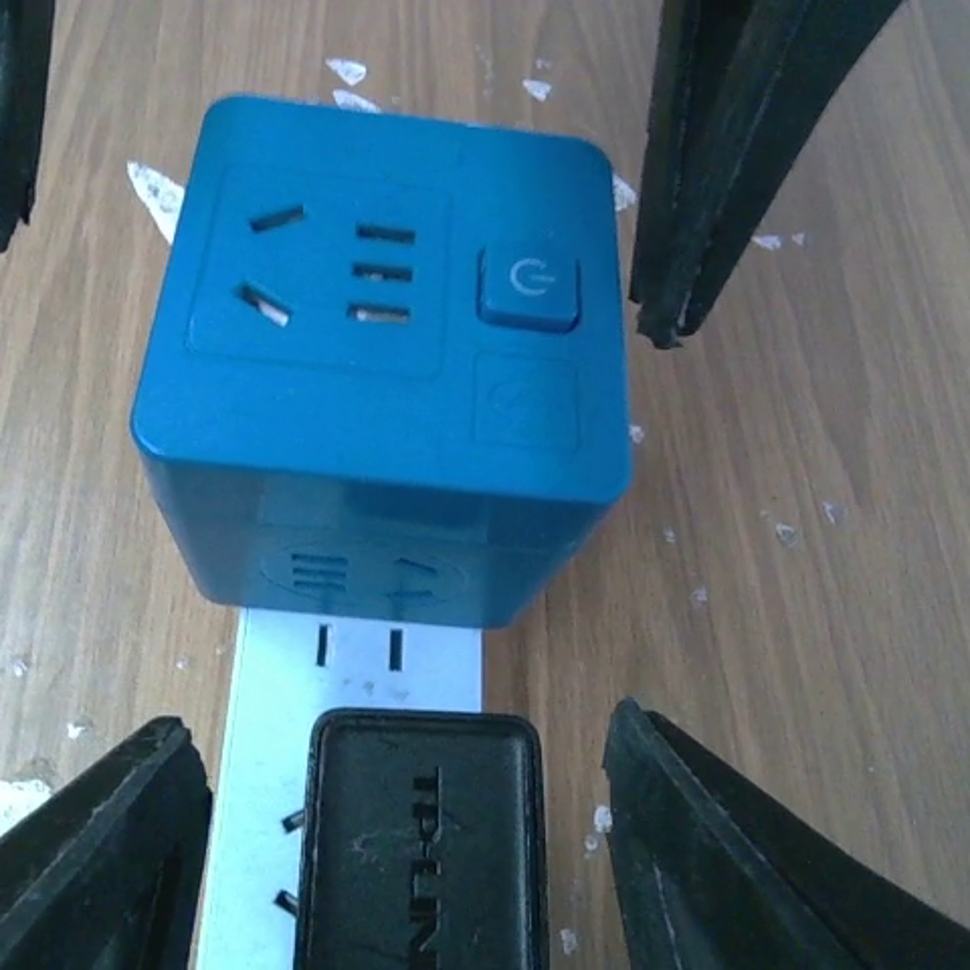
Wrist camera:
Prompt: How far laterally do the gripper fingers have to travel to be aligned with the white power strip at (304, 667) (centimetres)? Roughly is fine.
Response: left 2

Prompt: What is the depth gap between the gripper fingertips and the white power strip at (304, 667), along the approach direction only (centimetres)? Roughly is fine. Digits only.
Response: 4

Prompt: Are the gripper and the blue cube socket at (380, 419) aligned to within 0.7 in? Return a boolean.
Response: False

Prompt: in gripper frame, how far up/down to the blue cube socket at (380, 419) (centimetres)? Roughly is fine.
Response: up 4

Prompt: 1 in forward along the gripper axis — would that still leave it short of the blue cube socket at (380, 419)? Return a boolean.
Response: False

